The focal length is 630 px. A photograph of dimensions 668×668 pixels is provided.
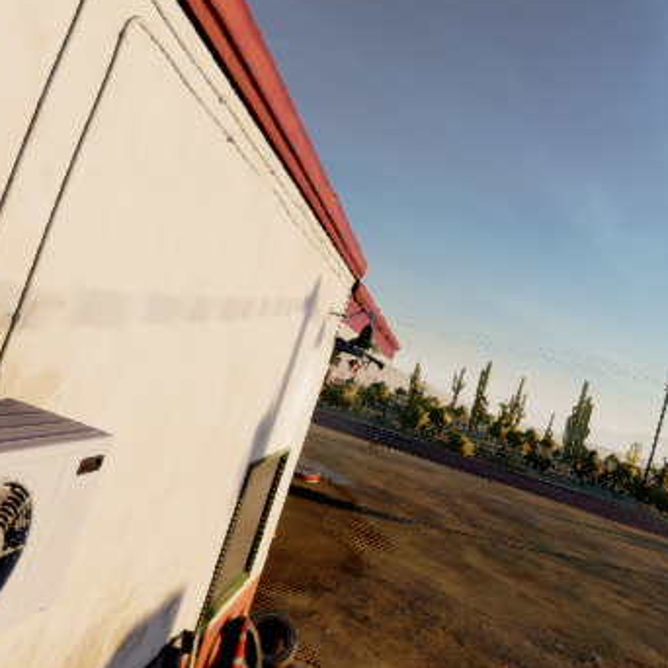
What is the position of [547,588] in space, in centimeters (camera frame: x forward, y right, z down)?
(1504, 511, 601)

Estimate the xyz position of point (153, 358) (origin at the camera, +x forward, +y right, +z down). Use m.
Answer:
(3.16, -0.90, 0.11)

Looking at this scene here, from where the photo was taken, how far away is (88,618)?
11.2 ft

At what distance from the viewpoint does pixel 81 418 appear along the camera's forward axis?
105 inches

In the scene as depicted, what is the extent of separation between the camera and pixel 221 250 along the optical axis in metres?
3.57

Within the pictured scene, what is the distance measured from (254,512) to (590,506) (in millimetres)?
27524

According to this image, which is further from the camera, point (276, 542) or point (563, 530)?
point (563, 530)

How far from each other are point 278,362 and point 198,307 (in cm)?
225

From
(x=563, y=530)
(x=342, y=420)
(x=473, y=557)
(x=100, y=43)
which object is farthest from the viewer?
(x=342, y=420)

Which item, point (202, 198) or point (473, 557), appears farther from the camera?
point (473, 557)

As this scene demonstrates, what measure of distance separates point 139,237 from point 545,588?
15.1 meters

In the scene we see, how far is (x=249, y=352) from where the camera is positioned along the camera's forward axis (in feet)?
15.5

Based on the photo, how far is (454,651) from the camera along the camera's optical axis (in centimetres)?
978

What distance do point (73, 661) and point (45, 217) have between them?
2.52m

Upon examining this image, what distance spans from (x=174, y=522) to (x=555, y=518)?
23.0 meters

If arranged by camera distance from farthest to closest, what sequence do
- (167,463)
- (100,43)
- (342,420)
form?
(342,420) → (167,463) → (100,43)

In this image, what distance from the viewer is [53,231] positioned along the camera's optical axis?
2101mm

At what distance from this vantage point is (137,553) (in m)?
3.81

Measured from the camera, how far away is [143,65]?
227 cm

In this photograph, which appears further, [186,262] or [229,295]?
[229,295]

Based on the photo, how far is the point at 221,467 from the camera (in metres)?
4.99

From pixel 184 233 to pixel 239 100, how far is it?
753 mm

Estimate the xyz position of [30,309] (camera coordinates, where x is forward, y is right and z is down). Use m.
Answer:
(2.12, -1.01, -0.09)
